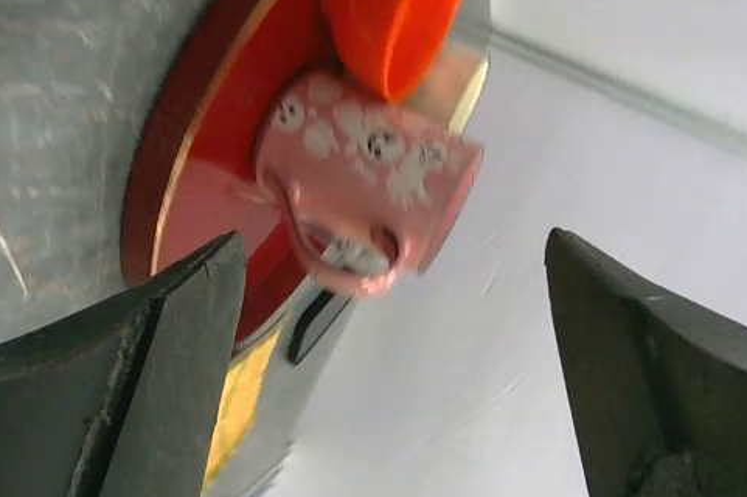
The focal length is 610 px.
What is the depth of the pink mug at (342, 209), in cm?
35.3
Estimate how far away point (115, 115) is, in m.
0.244
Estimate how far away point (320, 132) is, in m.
0.344
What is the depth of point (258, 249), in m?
0.442
